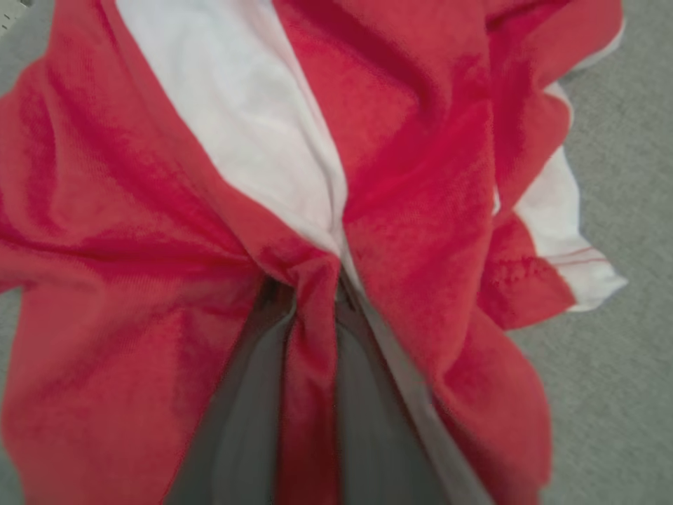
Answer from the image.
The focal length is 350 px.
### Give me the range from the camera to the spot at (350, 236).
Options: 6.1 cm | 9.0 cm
9.0 cm

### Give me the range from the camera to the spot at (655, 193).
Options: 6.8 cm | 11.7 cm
11.7 cm

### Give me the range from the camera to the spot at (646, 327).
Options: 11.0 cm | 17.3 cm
11.0 cm

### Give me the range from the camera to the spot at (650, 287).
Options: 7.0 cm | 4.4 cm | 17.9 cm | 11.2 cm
11.2 cm

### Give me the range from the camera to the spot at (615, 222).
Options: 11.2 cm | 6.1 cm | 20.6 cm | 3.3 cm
11.2 cm

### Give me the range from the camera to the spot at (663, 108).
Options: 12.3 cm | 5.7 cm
12.3 cm

